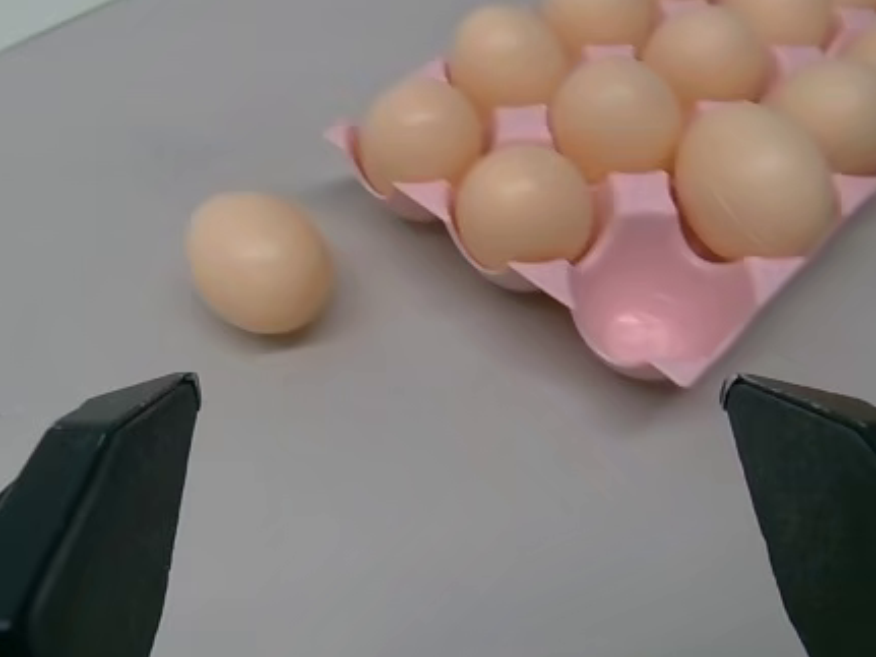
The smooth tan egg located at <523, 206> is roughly 1.6 inches across.
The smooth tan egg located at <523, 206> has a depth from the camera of 8.4 inches.
